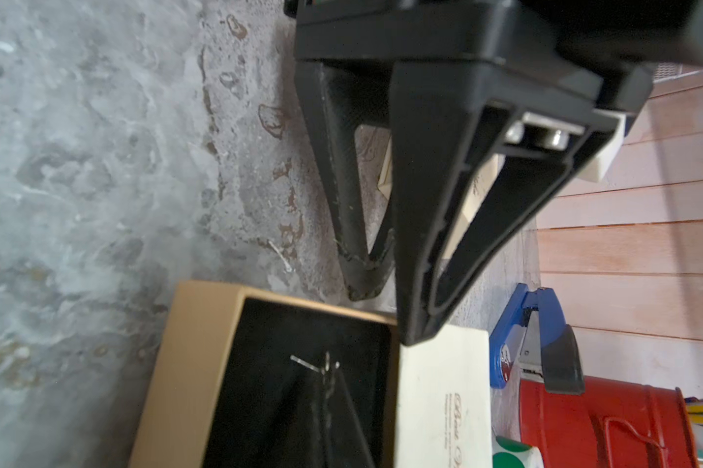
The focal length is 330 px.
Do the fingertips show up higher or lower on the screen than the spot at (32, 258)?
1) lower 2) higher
1

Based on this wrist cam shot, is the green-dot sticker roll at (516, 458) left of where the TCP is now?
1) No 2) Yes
1

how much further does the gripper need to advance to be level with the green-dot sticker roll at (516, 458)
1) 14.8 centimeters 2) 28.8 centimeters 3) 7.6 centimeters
3

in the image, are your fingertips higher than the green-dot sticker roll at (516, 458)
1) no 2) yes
2

